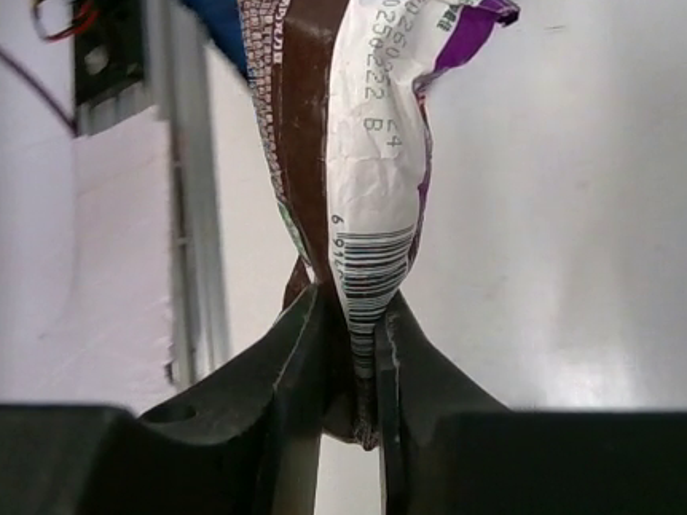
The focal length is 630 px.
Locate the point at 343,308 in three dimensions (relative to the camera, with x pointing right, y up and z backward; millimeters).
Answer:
(0, -10, -124)

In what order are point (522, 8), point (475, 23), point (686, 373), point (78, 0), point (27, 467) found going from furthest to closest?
1. point (78, 0)
2. point (522, 8)
3. point (686, 373)
4. point (475, 23)
5. point (27, 467)

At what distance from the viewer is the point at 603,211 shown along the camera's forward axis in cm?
23.1

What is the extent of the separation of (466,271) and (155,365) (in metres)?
0.21

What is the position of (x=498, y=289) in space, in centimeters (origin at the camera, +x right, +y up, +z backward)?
(6.4, -1.3, -25.5)

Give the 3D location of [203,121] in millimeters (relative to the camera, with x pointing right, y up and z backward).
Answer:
(-84, 82, -380)

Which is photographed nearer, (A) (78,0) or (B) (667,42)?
(B) (667,42)

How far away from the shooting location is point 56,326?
457 millimetres

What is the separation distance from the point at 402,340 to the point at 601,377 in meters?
0.15

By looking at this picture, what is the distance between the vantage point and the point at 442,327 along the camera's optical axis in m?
0.27

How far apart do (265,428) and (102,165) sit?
408mm

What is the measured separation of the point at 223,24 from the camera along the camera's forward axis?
0.28m

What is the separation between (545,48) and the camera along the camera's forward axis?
24.9cm

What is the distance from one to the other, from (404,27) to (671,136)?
6.17 inches

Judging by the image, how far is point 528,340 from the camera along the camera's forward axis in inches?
9.69

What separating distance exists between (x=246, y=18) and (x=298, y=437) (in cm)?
7.8

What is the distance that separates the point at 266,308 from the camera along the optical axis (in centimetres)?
33.3

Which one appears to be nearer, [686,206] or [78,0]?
[686,206]

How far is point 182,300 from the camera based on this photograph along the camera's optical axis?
1.245ft

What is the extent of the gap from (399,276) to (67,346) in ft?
1.26

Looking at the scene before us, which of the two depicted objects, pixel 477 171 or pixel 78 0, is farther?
pixel 78 0

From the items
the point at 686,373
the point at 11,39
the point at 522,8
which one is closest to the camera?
the point at 686,373

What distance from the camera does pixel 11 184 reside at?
52.1 cm
